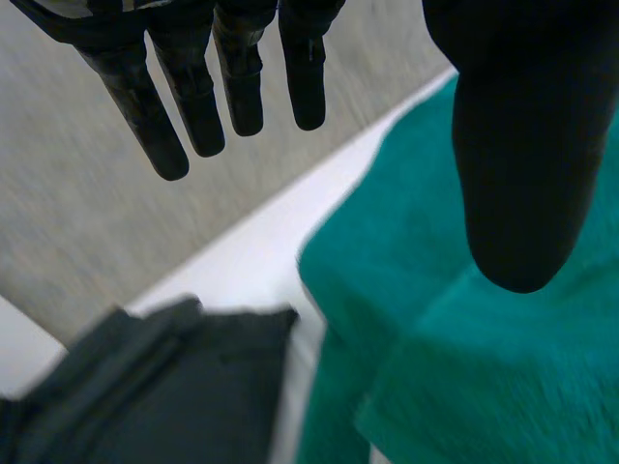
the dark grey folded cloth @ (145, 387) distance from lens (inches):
11
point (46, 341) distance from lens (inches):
20
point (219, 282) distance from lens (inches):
18
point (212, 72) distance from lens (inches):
21
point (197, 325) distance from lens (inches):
13
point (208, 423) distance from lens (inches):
9
